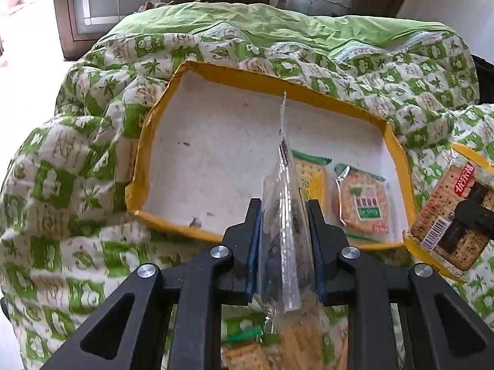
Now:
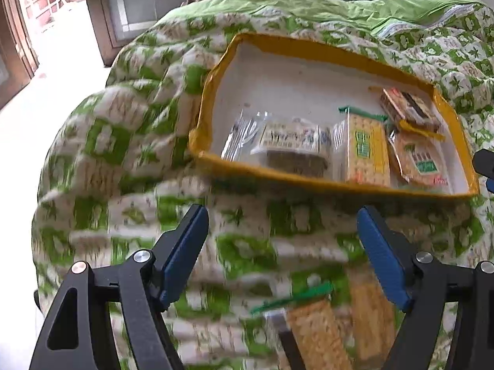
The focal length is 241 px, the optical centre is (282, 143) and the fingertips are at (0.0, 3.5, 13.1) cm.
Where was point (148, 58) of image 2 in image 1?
[92, 86]
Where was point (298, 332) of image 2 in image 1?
[233, 369]
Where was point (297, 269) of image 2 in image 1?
[230, 316]
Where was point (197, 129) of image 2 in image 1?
[133, 182]
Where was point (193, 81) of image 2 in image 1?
[131, 122]
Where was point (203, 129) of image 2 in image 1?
[139, 181]
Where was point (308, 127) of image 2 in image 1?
[248, 168]
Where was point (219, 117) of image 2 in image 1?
[157, 162]
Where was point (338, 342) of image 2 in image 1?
out of view
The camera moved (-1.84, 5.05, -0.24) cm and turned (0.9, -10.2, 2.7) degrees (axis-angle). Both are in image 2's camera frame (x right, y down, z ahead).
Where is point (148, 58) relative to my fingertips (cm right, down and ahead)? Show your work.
In image 1: (92, 86)
Lens distortion: too large to triangulate
Estimated depth ≈ 24.8 cm
Right of the camera ≈ -16.4 cm
Down from the camera ≈ -10.4 cm
Offset = (right, down, depth) - fingertips = (-16.4, -10.4, 24.8) - (0.0, 3.5, 13.1) = (-16.4, -13.9, 11.7) cm
Would the fingertips close on that exact spot? no
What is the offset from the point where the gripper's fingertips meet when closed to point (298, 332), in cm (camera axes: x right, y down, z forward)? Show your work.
In image 1: (233, 369)
Lens distortion: too large to triangulate
Estimated depth ≈ 12.5 cm
Right of the camera ≈ 1.0 cm
Down from the camera ≈ 12.8 cm
Offset = (right, down, depth) - fingertips = (1.0, 12.8, 12.5) - (0.0, 3.5, 13.1) = (1.0, 9.3, -0.6) cm
Would the fingertips close on that exact spot? no
